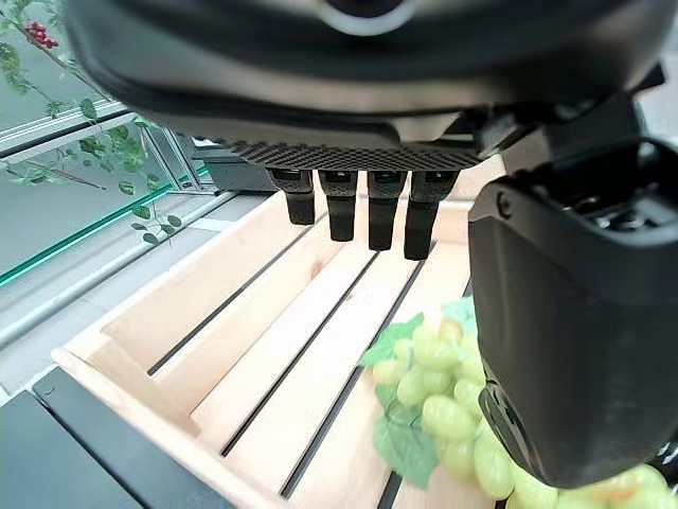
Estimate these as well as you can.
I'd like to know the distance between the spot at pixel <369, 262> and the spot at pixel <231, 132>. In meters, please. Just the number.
0.364
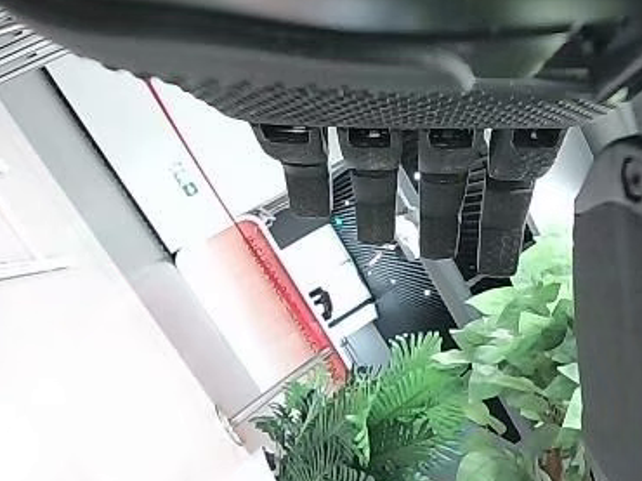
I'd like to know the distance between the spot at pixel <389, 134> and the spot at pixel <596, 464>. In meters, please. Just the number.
0.091
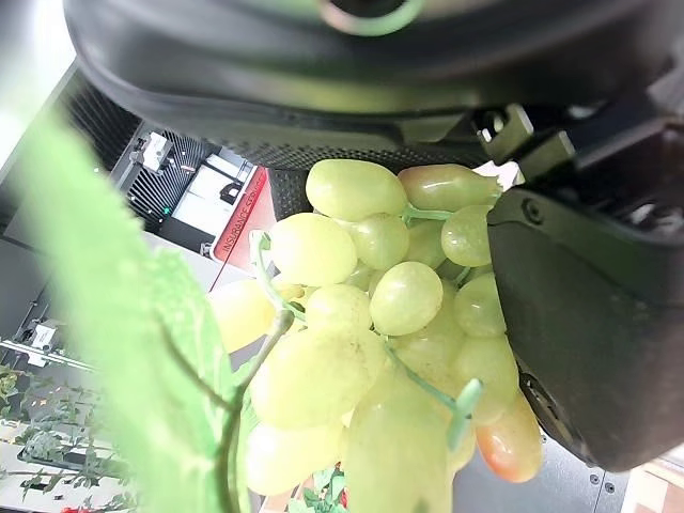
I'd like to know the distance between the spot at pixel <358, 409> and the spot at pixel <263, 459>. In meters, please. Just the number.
0.027
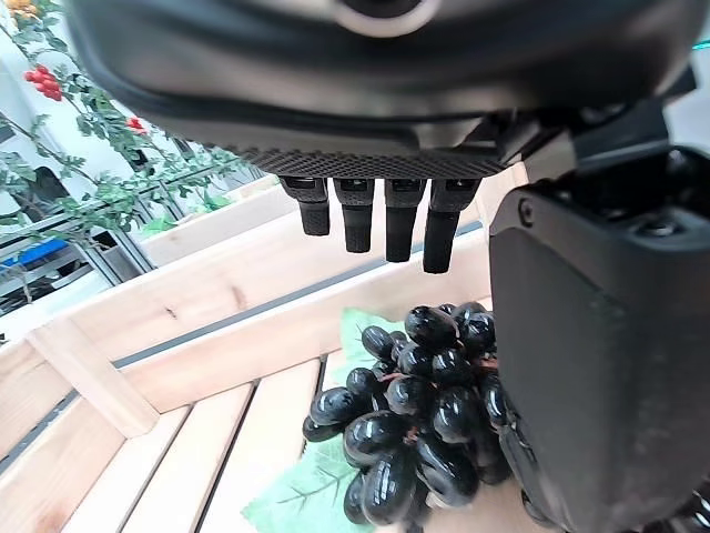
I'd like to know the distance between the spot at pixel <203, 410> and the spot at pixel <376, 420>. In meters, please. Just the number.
0.237
